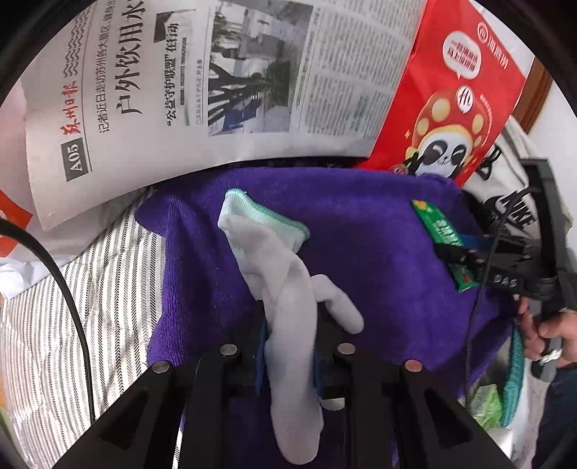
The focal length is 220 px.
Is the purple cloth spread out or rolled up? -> Spread out
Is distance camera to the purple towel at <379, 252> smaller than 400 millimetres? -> yes
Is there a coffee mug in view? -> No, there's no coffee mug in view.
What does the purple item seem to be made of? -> Soft fabric
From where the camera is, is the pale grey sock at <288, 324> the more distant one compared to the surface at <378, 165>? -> no
